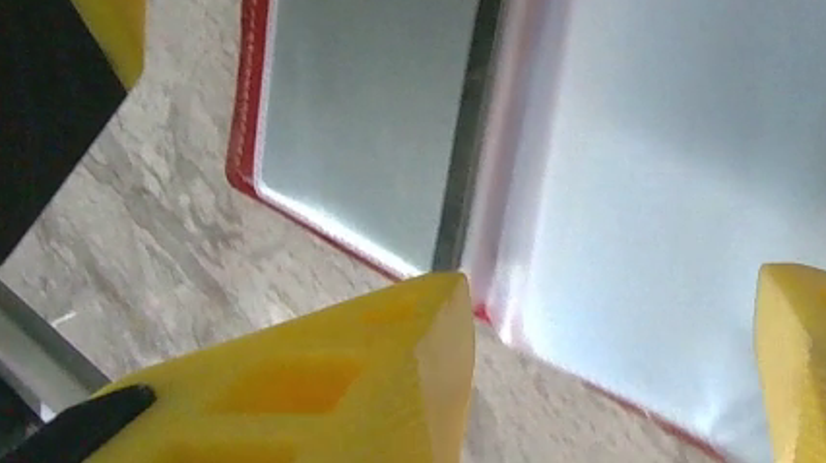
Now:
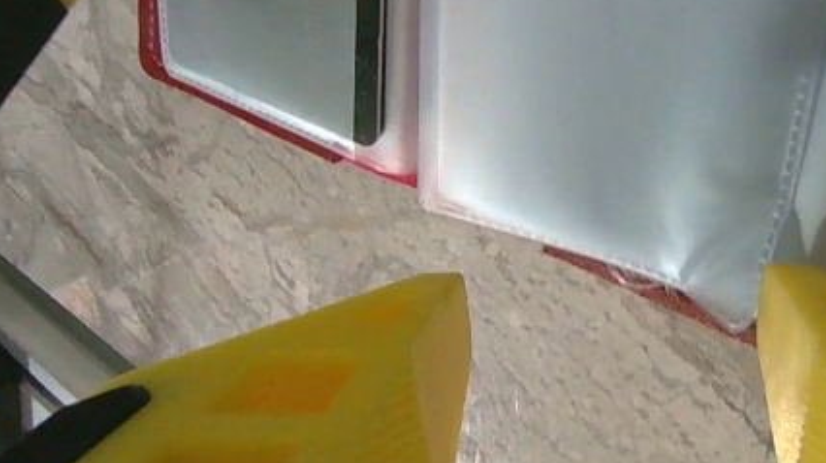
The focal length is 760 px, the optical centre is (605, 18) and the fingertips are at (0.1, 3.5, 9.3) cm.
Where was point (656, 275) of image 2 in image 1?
[690, 428]
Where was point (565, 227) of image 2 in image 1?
[611, 376]
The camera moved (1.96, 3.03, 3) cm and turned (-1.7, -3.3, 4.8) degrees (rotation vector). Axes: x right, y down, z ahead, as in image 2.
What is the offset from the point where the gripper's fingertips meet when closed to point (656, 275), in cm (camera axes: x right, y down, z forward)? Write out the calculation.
Same point in image 1: (690, 428)
Lens distortion: small
Without the rotation = (690, 428) rotated by (1.7, 3.3, -4.8) degrees = (766, 393)
Parallax in y = 393 - 275 = 118 px
Pixels from centre = 393 - 18 = 375 px
Depth = (focal length × move down - pixels from centre × move ahead) / parallax = (760 × 3.03 - 375 × 3) / 118 = (2302.8 - 1125) / 118 = 1177.8 / 118 = 10.0 cm
Right of the camera = (x - centre x) × depth / focal length = (656 - 605) × 10.0 / 760 = 0.7 cm
Down from the camera = (y - centre y) × depth / focal length = (275 - 18) × 10.0 / 760 = 3.4 cm
From the fingertips = (right, down, depth) - fingertips = (0.7, 3.4, 10.0) - (0.1, 3.5, 9.3) = (0.6, -0.1, 0.7) cm
Between the fingers? maybe
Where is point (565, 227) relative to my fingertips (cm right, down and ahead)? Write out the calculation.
Same point in image 1: (611, 376)
Lens distortion: small
Without the rotation = (611, 376) rotated by (1.7, 3.3, -4.8) degrees = (683, 346)
Parallax in y = 346 - 227 = 119 px
Pixels from centre = 346 - 18 = 328 px
Depth = (focal length × move down - pixels from centre × move ahead) / parallax = (760 × 3.03 - 328 × 3) / 119 = (2302.8 - 984) / 119 = 1318.8 / 119 = 11.1 cm
Right of the camera = (x - centre x) × depth / focal length = (565 - 605) × 11.1 / 760 = -0.6 cm
Down from the camera = (y - centre y) × depth / focal length = (227 - 18) × 11.1 / 760 = 3.1 cm
From the fingertips = (right, down, depth) - fingertips = (-0.6, 3.1, 11.1) - (0.1, 3.5, 9.3) = (-0.7, -0.4, 1.8) cm
Between the fingers? no
